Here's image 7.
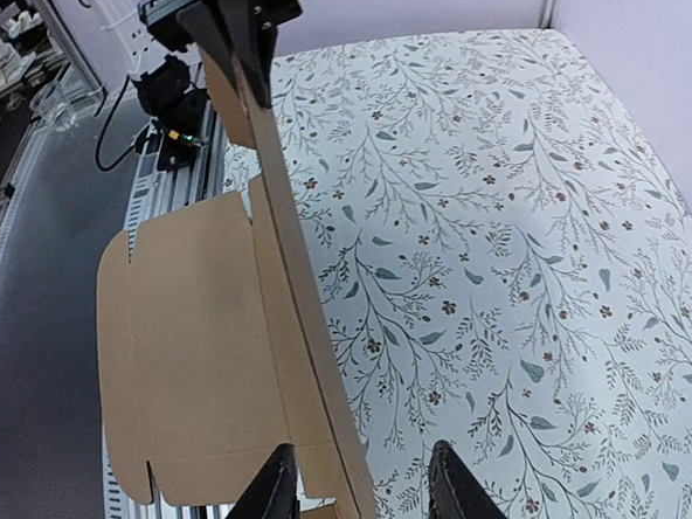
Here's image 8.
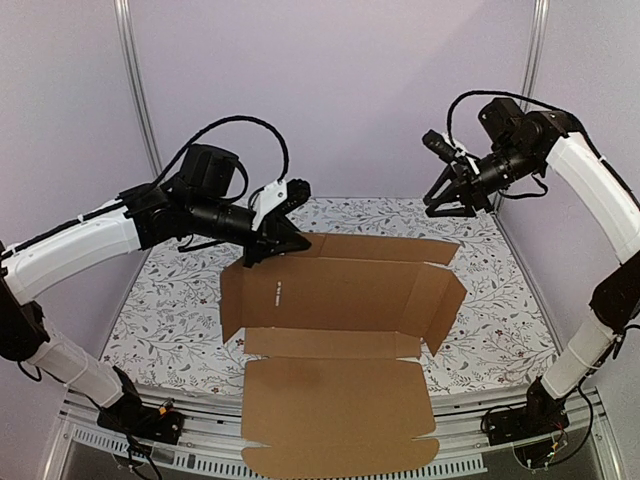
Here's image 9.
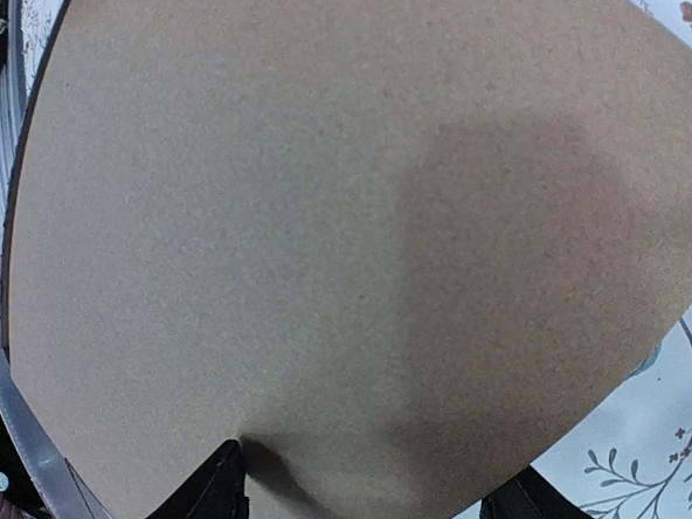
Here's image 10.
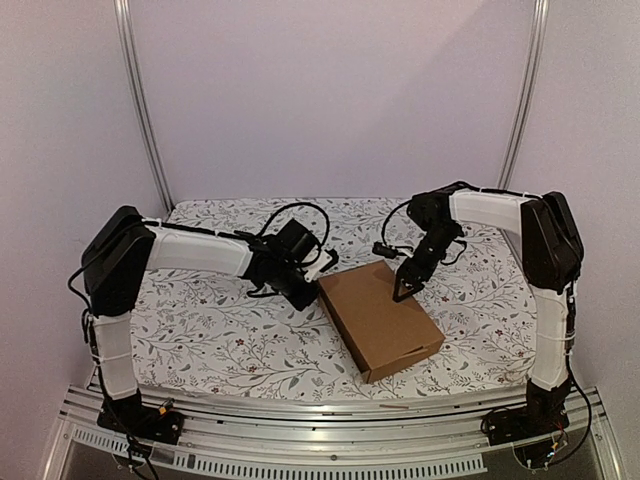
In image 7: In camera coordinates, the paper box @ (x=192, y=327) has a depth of 451 mm.
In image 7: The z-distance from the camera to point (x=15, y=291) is 539 mm.
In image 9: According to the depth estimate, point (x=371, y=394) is 76 mm from the camera.
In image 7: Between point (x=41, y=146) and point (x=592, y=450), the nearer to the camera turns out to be point (x=592, y=450).
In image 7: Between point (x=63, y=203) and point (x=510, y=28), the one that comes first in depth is point (x=63, y=203).
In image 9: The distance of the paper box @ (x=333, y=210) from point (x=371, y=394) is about 37 mm.
